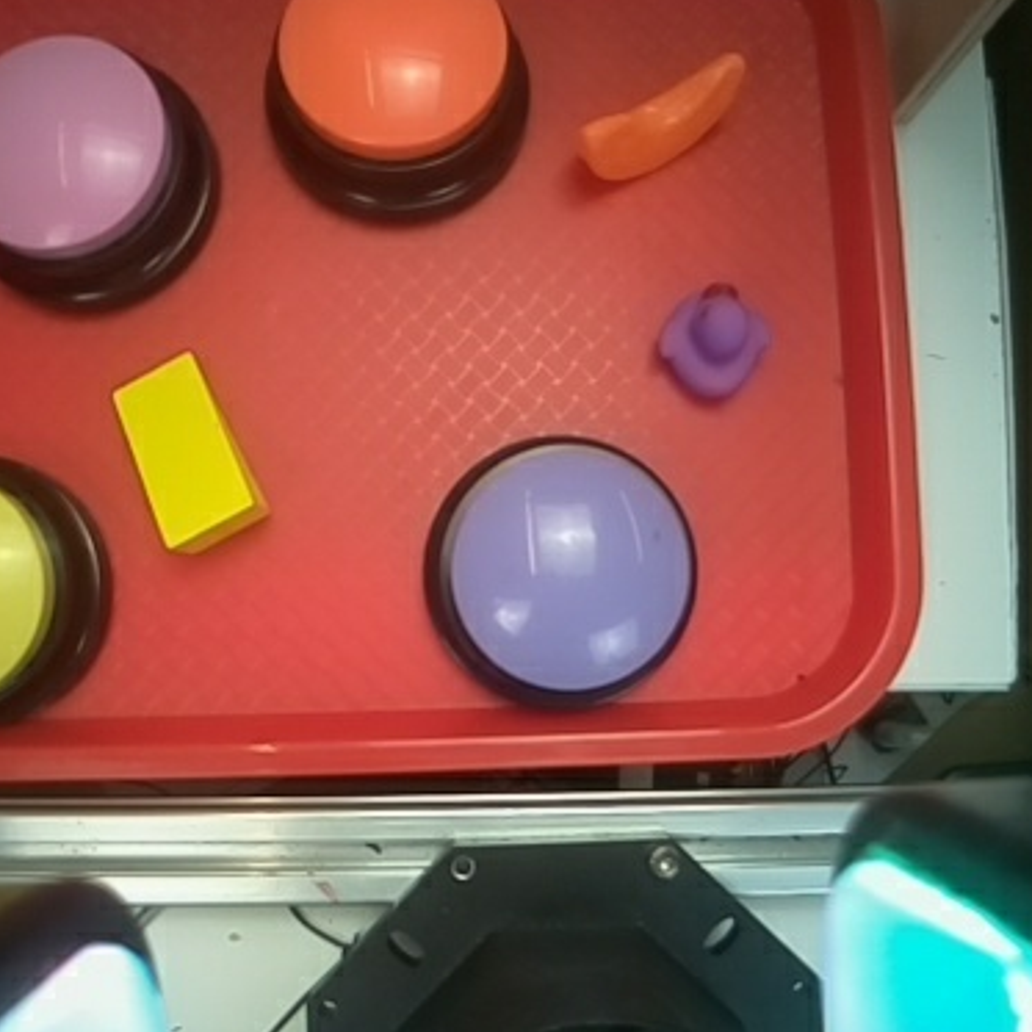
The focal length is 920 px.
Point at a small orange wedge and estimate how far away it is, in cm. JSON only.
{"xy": [659, 123], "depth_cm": 28.4}
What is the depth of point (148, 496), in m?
0.294
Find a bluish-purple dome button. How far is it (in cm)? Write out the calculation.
Location: (563, 568)
Edges: (561, 441), (561, 706)
Span in pixels = 706 - 441 = 265 px
True span ≈ 7.9 cm
Distance from the camera = focal length · true span / span in pixels = 920 · 7.9 / 265 = 27.4 cm
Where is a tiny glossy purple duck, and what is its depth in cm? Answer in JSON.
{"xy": [709, 344], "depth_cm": 28.3}
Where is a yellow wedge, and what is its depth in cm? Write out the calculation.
Location: (189, 452)
Edges: (145, 373), (222, 542)
Span in pixels = √((222 - 145)² + (542 - 373)²) = 186 px
True span ≈ 5.9 cm
Distance from the camera = focal length · true span / span in pixels = 920 · 5.9 / 186 = 29.2 cm
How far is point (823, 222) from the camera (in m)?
0.307
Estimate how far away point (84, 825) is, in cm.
28.6
